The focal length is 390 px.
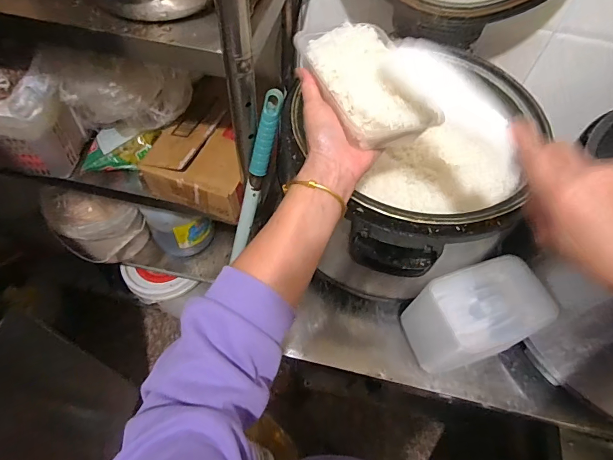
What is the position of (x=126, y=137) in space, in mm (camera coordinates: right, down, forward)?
(-376, -193, 822)

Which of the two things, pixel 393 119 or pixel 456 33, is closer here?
pixel 393 119

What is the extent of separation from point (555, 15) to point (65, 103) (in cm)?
89.4

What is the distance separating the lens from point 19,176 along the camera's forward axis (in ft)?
2.798

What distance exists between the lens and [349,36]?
40.6 cm

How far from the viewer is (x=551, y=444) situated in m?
0.610

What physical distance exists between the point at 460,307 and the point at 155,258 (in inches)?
33.71

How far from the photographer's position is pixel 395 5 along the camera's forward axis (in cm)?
64.3

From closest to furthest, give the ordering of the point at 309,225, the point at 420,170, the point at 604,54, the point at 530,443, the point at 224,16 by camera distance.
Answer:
1. the point at 309,225
2. the point at 224,16
3. the point at 420,170
4. the point at 530,443
5. the point at 604,54

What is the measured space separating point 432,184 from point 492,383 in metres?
0.333

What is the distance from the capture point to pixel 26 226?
33.99 inches

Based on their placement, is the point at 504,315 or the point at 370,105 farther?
the point at 504,315

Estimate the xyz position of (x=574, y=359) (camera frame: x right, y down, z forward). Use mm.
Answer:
(360, 174, 530)

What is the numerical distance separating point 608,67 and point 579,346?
53.1cm

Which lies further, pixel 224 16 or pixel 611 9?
pixel 611 9

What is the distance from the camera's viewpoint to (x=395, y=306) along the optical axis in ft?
2.182

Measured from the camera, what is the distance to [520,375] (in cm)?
61.5

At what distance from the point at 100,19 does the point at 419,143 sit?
472mm

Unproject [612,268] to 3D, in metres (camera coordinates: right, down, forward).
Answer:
(0.218, 0.027, 0.281)

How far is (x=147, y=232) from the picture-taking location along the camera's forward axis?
1075mm

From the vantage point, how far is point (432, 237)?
461mm

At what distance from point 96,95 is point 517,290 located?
0.796 meters

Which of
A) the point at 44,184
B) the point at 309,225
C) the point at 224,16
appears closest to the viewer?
the point at 309,225
